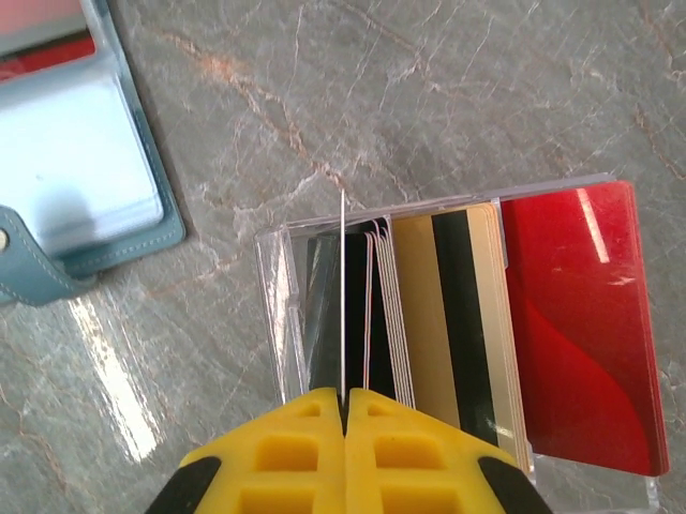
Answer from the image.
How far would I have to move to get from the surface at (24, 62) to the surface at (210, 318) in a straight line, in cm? 12.7 cm.
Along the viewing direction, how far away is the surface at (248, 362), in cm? 18.2 cm.
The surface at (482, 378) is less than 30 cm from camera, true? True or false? True.
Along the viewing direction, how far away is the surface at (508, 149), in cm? 18.4 cm.
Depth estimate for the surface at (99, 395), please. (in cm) 17.9 cm.
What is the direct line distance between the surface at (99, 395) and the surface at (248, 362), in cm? 6.6 cm.
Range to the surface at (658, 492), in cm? 18.9 cm.
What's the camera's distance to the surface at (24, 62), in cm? 16.7 cm.
